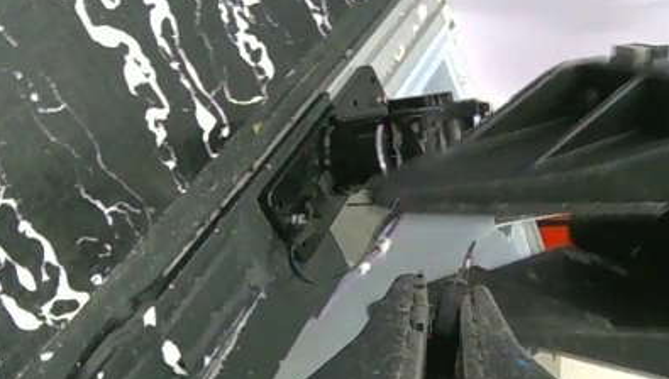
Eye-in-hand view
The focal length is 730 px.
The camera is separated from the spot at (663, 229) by 19.2 cm.
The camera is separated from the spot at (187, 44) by 51.4 cm.
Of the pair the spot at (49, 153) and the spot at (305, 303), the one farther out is the spot at (305, 303).
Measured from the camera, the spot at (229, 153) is 54.1 cm away.
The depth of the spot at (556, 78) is 19.9 cm.
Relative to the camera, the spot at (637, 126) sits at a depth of 18.1 cm.
